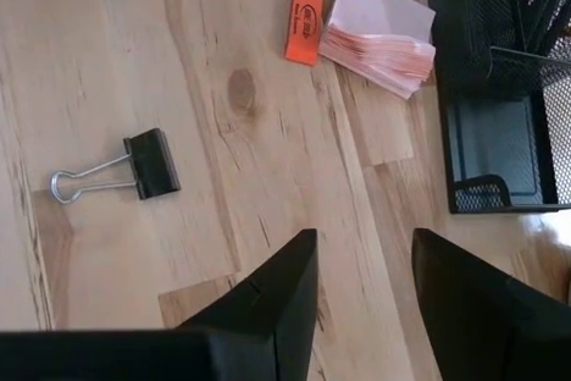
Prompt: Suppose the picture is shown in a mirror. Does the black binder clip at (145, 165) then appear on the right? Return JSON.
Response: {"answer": "yes"}

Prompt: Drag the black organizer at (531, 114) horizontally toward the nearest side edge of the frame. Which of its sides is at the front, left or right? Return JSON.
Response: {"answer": "right"}

